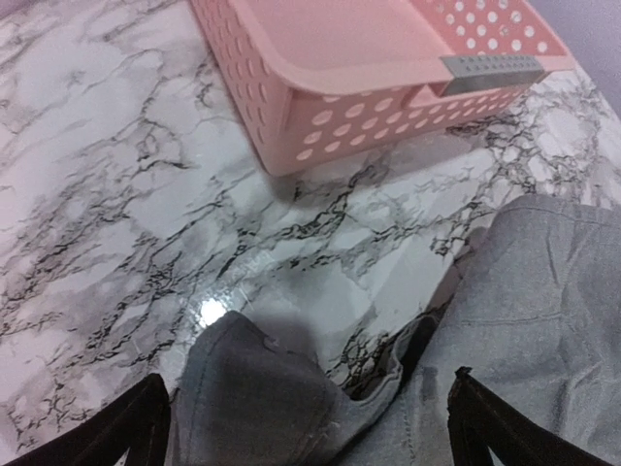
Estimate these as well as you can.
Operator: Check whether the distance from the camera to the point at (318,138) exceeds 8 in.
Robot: no
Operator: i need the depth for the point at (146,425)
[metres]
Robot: approx. 0.078 m
